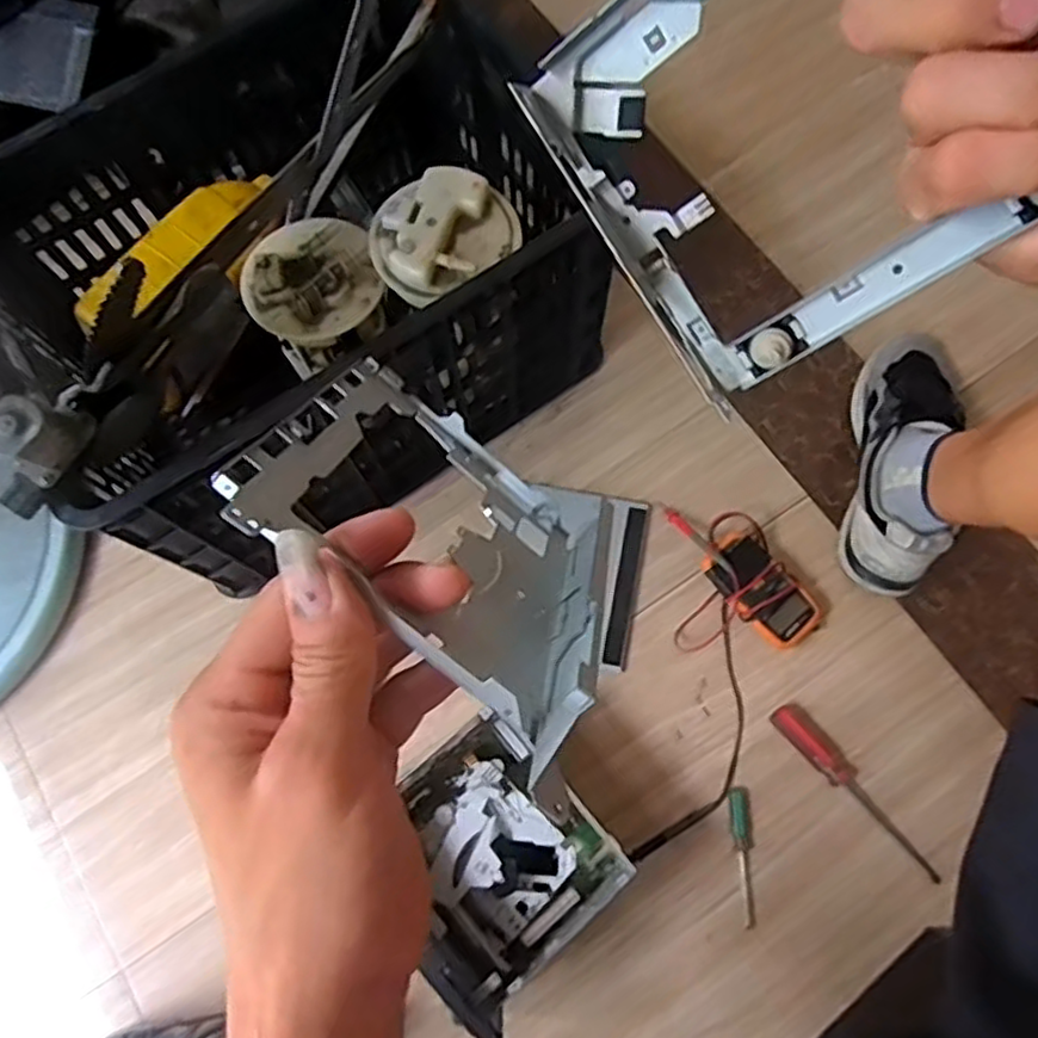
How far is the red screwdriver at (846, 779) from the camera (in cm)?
70.8
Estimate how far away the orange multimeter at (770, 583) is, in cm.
76.0
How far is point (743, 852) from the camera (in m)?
0.687
